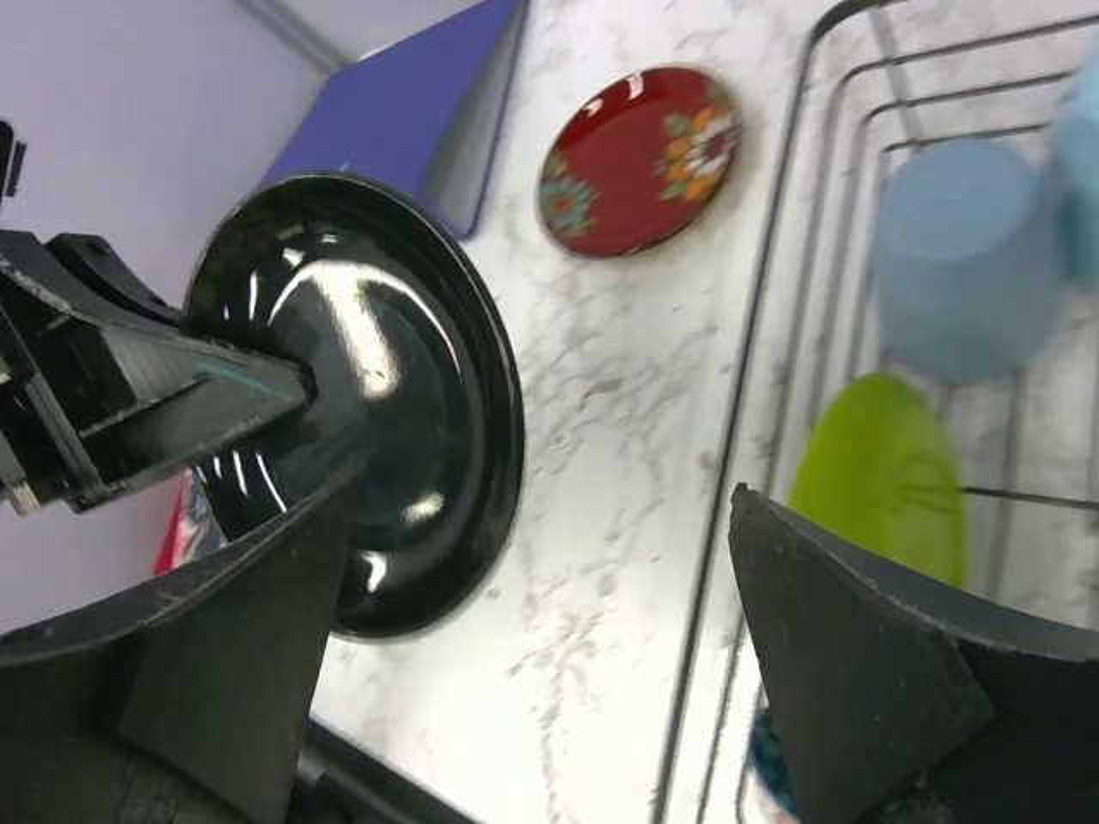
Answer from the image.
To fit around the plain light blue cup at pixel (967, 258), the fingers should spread 7.3 centimetres.
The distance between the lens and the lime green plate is 24.4 centimetres.
